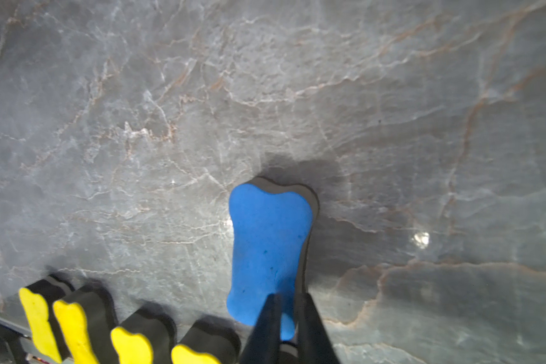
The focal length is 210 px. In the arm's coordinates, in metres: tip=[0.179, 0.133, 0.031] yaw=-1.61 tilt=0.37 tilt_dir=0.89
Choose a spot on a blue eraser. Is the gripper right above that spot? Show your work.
Blue eraser: at (273, 218)
Where the gripper would land: (287, 308)
Error right in the picture ≈ -0.008 m
Error up in the picture ≈ 0.039 m
Picture right, in the arm's axes = (cos(yaw), sin(yaw)) = (cos(-1.61), sin(-1.61)) = (-0.039, -0.999)
Picture up, in the arm's axes = (-sin(yaw), cos(yaw)) = (0.999, -0.039)
Move = error right · picture right + error up · picture up = -0.008 · (-0.039, -0.999) + 0.039 · (0.999, -0.039) = (0.039, 0.006) m
New position = tip + move = (0.179, 0.133) + (0.039, 0.006) = (0.218, 0.139) m
Distance to move = √(0.039² + 0.006²) = 0.039 m
Lined up (within 0.02 m)? 0.039 ≥ 0.02, so no
